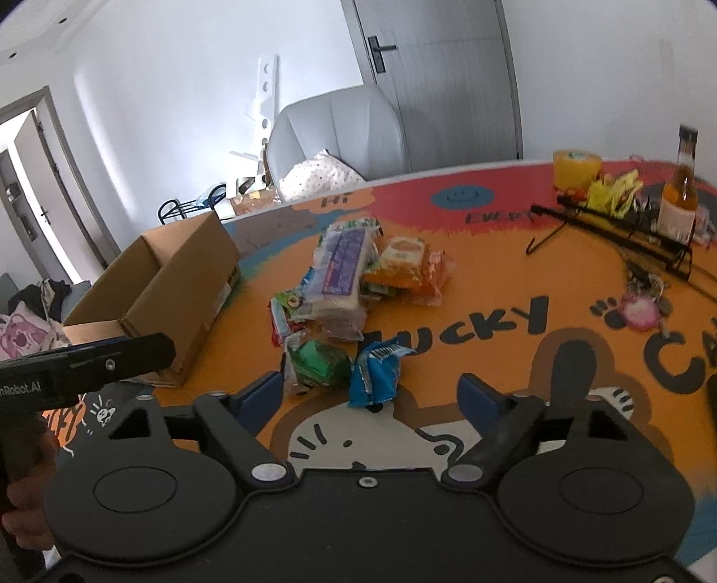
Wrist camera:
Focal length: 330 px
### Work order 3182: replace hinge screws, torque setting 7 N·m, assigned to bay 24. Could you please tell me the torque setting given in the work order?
The torque setting given is 7 N·m.

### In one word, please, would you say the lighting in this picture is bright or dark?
Bright

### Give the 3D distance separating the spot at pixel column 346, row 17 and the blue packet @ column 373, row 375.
199.9 centimeters

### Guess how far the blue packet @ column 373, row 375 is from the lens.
23.3 centimeters

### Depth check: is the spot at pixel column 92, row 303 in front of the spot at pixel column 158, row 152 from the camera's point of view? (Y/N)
Y

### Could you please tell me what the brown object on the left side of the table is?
It is an open cardboard box.

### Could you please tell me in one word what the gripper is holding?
Nothing

